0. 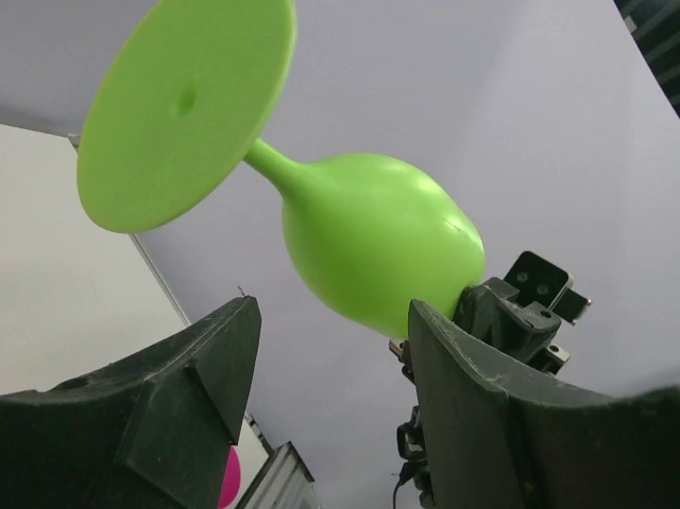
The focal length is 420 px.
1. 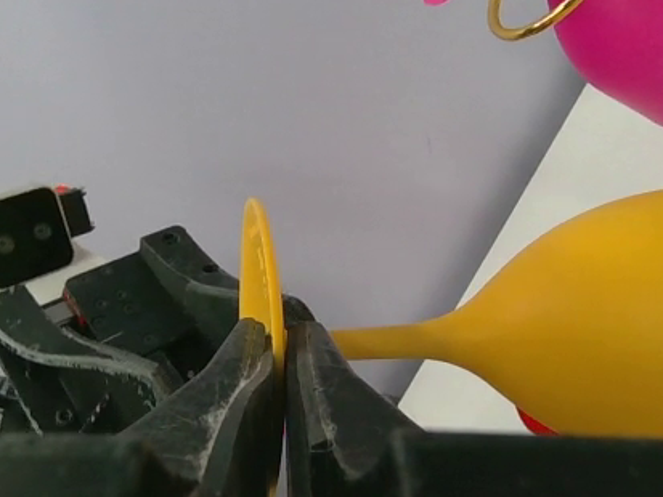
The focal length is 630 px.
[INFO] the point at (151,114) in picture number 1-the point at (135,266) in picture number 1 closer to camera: the point at (135,266) in picture number 1
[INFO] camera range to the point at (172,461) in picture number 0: 7.9cm
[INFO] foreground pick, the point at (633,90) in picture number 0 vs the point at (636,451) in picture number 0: the point at (636,451) in picture number 0
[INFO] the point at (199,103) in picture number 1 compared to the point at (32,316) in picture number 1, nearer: the point at (32,316) in picture number 1
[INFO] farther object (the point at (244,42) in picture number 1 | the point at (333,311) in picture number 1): the point at (333,311) in picture number 1
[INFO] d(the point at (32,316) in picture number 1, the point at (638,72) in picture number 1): 31.4cm
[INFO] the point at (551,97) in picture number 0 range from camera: 71.8cm
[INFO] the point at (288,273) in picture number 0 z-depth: 78.5cm
